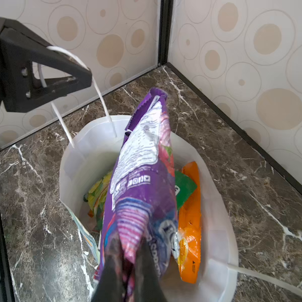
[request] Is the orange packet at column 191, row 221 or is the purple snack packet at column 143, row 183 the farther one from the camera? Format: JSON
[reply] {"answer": "orange packet"}
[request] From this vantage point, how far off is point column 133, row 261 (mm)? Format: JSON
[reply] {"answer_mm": 75}
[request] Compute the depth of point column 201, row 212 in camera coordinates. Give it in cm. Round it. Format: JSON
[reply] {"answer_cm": 22}
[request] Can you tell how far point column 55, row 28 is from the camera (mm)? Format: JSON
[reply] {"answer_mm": 421}
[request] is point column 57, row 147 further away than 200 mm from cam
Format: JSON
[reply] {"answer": true}
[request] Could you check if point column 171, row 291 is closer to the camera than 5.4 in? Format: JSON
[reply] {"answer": false}
